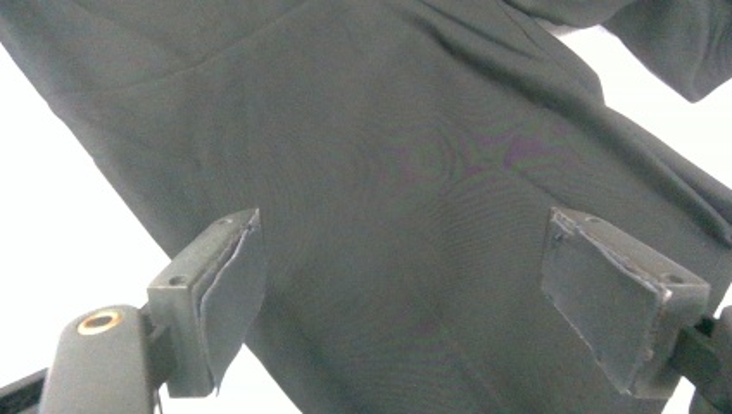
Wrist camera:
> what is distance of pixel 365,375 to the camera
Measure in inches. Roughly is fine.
5 inches or so.
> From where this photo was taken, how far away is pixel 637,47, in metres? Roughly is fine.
0.21 metres.
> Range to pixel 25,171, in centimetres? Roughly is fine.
14 centimetres from the camera.
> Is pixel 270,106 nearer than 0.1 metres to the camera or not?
Nope.
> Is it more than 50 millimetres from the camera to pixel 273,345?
Yep.
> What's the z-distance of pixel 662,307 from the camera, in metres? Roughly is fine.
Somewhere near 0.06 metres.
